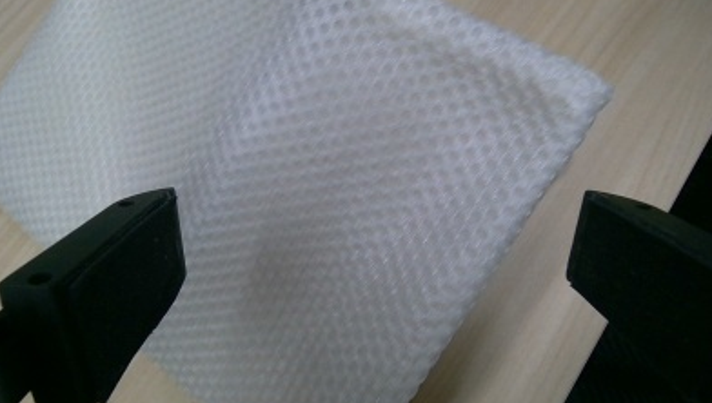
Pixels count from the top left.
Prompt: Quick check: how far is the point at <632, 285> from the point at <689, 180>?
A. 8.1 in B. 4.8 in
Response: B

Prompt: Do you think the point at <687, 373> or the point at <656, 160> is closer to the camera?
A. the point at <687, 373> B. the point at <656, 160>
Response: A

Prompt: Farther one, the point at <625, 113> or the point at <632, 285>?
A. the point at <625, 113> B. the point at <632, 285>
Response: A

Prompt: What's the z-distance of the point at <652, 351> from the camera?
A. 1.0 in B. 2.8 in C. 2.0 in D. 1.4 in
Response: B

